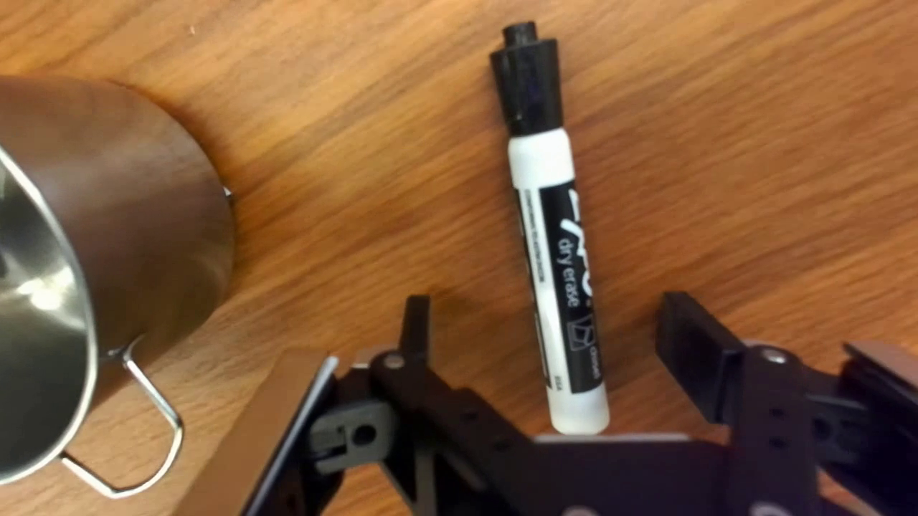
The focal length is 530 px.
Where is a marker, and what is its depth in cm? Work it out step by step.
Location: (555, 265)
Edge pixels: (522, 233), (580, 225)
Size in the image = √((580 - 522)² + (233 - 225)²) = 59 px
True size ≈ 1.7 cm
Depth = focal length × true size / size in the image = 530 × 1.7 / 59 = 15.3 cm
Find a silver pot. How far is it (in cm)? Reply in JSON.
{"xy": [166, 216], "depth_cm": 13.7}
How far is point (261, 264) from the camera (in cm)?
17.4
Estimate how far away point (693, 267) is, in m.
0.161
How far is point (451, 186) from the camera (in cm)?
16.1
